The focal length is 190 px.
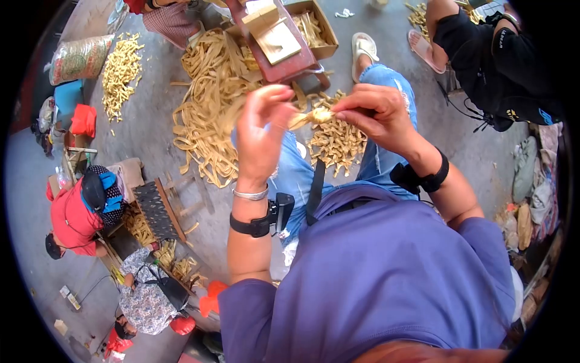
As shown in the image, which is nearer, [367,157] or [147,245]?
[367,157]

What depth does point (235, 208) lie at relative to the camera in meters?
0.262

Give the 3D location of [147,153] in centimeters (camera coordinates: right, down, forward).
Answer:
(-98.5, -17.1, 102.0)

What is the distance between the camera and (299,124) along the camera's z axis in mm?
242

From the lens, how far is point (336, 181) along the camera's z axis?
35.07 inches

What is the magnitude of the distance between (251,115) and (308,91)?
63.8 cm

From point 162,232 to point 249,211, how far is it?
2.658 ft

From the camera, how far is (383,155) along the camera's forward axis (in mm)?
381

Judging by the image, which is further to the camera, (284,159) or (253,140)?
(284,159)

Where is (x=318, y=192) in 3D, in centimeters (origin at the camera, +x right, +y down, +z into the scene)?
(7.2, 3.4, 43.5)

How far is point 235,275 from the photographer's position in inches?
11.39

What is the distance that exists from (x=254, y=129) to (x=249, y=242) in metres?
0.176

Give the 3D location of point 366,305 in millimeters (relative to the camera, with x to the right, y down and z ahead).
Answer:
(80, 129, 144)

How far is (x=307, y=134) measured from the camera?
82.3 cm

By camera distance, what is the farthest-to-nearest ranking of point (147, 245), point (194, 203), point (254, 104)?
point (147, 245) > point (194, 203) > point (254, 104)

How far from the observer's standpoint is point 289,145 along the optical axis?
41.2 centimetres

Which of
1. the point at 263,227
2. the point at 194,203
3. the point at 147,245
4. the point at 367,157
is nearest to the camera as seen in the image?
the point at 263,227

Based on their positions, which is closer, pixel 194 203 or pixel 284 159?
pixel 284 159

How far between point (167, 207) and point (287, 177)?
0.615m

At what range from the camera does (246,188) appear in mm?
243

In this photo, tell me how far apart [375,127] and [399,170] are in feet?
0.393

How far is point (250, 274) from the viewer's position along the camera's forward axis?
0.965ft

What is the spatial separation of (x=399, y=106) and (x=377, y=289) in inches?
7.99
